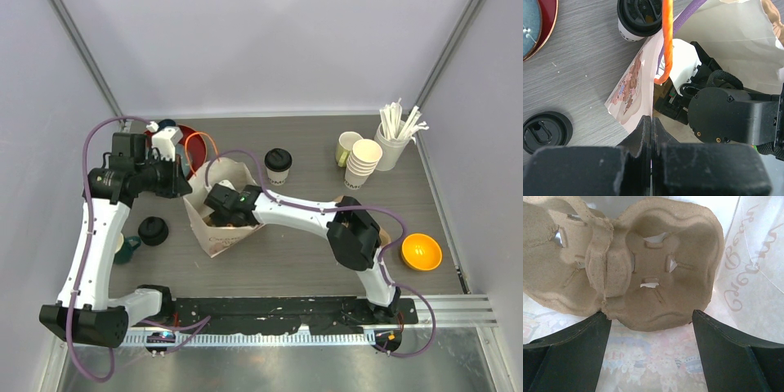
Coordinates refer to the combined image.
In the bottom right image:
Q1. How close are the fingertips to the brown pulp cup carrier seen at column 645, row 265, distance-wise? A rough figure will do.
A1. 2 inches

